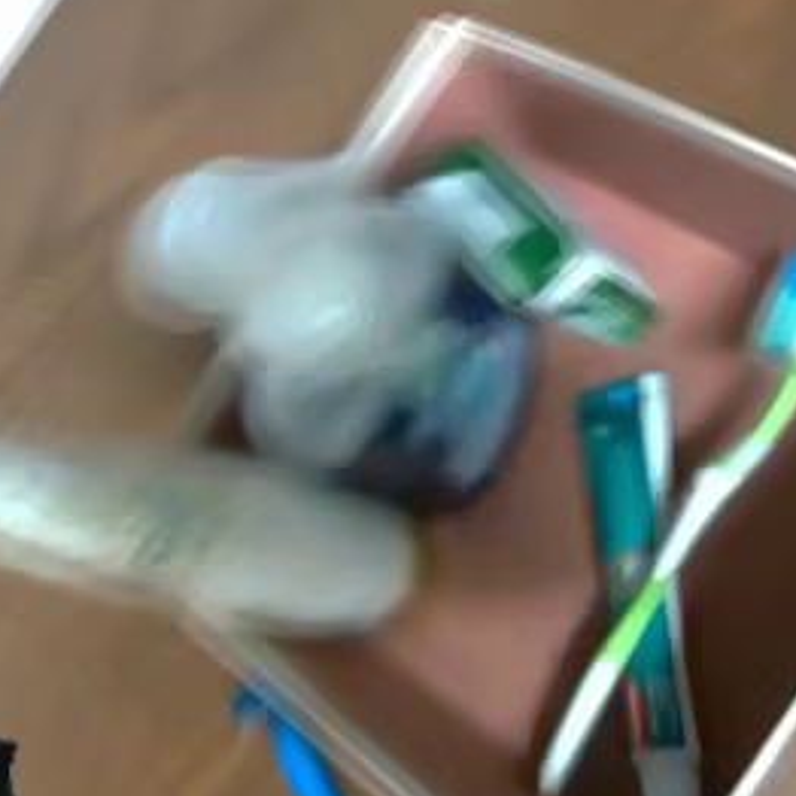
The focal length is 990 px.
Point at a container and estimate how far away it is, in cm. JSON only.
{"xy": [484, 657], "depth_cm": 34.5}
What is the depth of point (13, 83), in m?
0.507
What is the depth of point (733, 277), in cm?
34.0
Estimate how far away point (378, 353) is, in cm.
26.4
